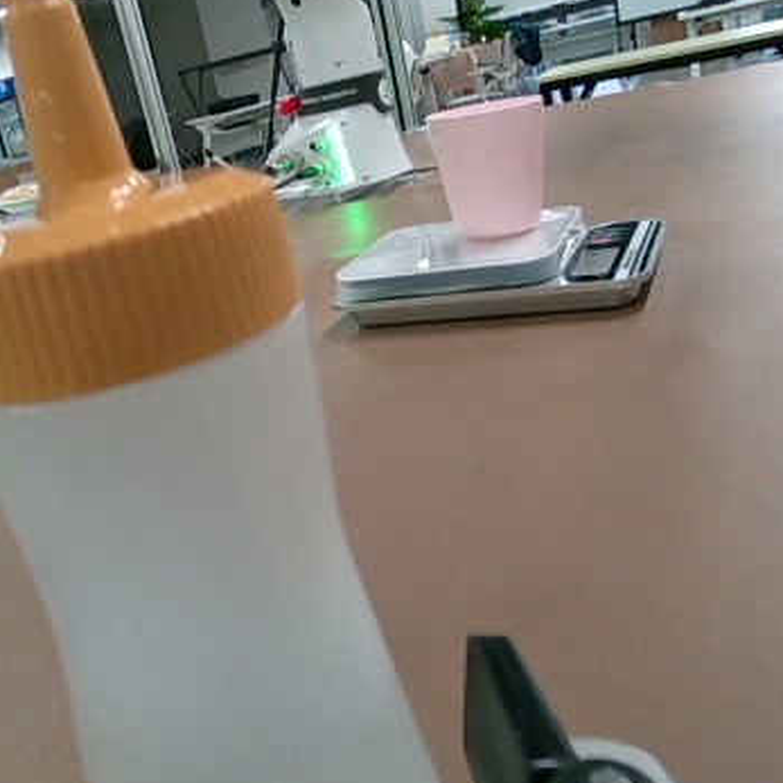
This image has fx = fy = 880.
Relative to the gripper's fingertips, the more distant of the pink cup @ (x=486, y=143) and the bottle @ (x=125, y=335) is the pink cup.
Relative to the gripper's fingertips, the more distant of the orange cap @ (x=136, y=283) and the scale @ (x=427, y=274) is the scale.
